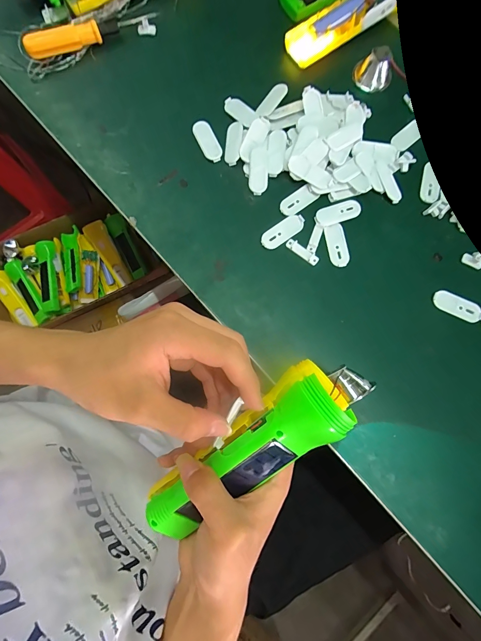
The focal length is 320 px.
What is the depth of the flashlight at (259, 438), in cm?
23.3
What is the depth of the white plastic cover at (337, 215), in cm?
33.8
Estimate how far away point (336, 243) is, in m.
0.33
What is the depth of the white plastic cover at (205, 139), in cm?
34.8
